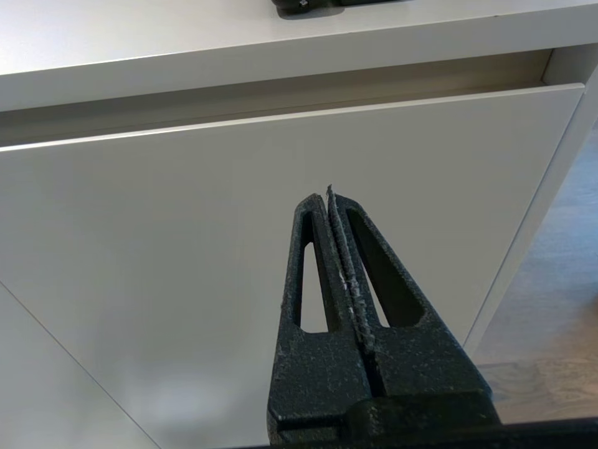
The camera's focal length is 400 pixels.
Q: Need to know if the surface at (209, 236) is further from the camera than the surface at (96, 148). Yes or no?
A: Yes.
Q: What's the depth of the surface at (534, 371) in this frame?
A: Approximately 113.0 centimeters.
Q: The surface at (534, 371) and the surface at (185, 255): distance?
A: Approximately 114.6 centimeters.
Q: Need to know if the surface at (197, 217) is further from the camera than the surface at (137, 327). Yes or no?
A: No.
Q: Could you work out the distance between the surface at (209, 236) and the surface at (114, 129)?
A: Approximately 10.8 centimeters.
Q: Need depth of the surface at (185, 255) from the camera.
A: Approximately 33.6 centimeters.
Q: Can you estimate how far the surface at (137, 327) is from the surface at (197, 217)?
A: Approximately 17.8 centimeters.
